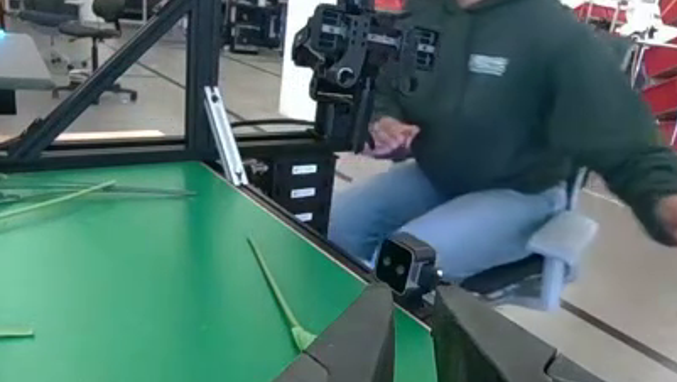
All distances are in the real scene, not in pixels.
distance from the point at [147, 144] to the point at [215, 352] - 0.492 m.
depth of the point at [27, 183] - 0.632 m.
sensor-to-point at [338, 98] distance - 0.911 m.
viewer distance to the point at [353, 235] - 1.074 m.
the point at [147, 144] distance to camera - 0.801 m.
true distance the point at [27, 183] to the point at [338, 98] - 0.470 m.
